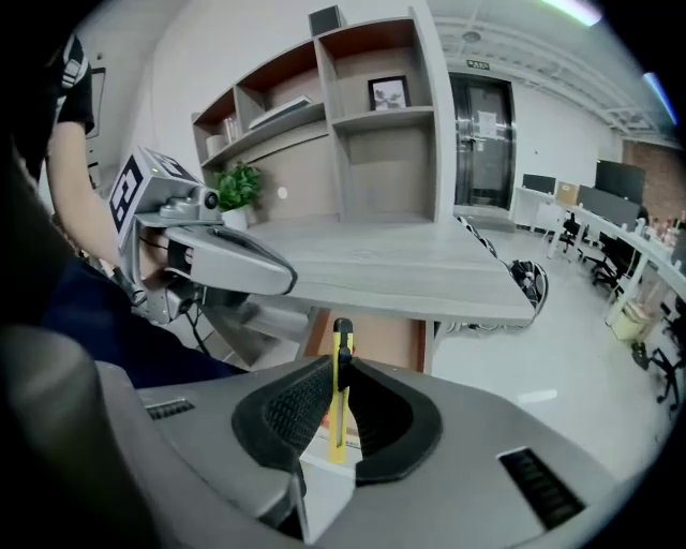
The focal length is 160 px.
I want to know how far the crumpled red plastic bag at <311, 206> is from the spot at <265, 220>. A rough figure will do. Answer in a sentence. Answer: I can't spot any crumpled red plastic bag.
Estimate the camera's range to the open drawer. A rough figure will do. Tell me briefly. Answer: About 27 cm from the camera.
